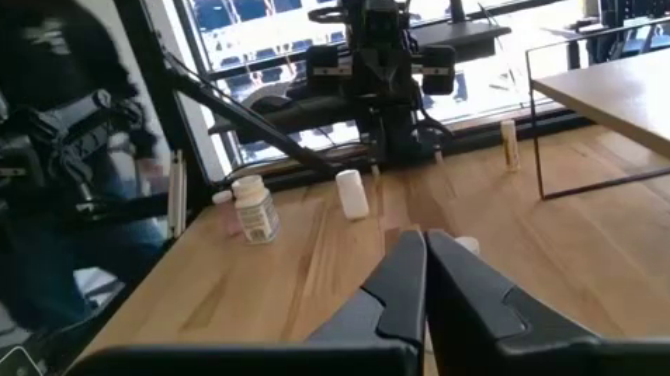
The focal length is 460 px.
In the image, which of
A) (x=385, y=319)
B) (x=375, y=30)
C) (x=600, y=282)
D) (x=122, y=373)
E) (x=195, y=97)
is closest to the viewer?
(x=122, y=373)

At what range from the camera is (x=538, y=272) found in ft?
1.315

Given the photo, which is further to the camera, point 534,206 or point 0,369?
point 534,206

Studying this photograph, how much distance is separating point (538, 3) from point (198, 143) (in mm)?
3020

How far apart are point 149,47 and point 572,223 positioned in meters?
0.630

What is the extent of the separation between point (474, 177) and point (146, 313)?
1.452ft

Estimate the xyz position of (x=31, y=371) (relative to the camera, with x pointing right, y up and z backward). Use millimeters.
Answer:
(-264, -160, -435)

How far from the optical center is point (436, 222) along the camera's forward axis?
0.544 meters

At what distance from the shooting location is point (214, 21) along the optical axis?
326.5 cm

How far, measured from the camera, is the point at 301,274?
20.25 inches

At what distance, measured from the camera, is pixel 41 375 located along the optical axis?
445 mm

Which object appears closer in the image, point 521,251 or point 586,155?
point 521,251

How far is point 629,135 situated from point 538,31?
2.951 m

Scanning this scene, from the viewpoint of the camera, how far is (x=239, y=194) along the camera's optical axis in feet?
1.975

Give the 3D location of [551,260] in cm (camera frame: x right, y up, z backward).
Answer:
(20.5, -6.9, -41.2)

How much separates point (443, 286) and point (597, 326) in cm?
31.5

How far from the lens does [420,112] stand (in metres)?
0.739

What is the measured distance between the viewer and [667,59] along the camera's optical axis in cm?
39.8

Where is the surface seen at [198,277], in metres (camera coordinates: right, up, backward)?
(-0.161, -0.107, -0.572)

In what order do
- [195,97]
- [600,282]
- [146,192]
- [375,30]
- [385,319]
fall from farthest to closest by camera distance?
[146,192] → [195,97] → [375,30] → [600,282] → [385,319]

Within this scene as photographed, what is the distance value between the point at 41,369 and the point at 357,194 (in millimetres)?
369

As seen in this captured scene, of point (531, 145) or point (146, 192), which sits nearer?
point (531, 145)

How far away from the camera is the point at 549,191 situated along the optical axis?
536 mm
